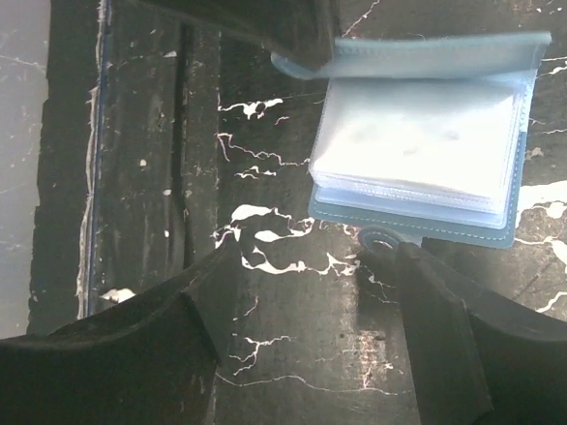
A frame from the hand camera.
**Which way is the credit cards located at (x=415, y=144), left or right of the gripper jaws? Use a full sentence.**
From the hand's current position, the credit cards located at (x=415, y=144) is to the right.

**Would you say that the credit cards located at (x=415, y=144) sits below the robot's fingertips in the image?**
No.

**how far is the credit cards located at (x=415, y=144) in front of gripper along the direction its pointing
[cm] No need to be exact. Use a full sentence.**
Along where the gripper points, the separation between its tips and the credit cards located at (x=415, y=144) is 6 centimeters.

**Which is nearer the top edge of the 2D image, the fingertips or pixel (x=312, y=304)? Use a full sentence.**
The fingertips are closer to the top edge than pixel (x=312, y=304).

